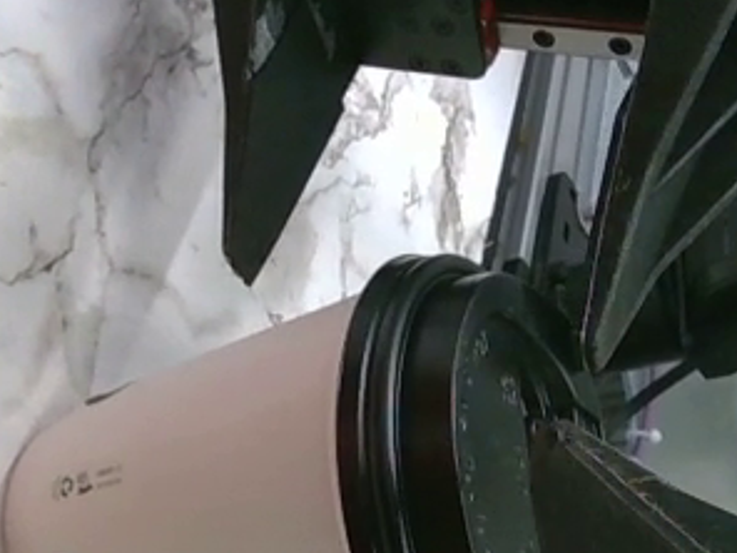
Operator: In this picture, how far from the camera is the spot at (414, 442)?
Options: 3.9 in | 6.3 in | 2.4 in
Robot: 6.3 in
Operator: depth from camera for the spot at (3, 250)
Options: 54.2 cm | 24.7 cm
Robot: 24.7 cm
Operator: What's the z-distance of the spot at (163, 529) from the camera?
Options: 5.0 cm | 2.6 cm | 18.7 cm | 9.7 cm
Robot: 18.7 cm
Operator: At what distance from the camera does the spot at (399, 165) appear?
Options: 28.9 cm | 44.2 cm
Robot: 44.2 cm
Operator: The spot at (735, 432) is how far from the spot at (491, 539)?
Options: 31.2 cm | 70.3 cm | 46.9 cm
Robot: 70.3 cm
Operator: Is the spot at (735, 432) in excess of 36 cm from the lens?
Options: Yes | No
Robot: Yes
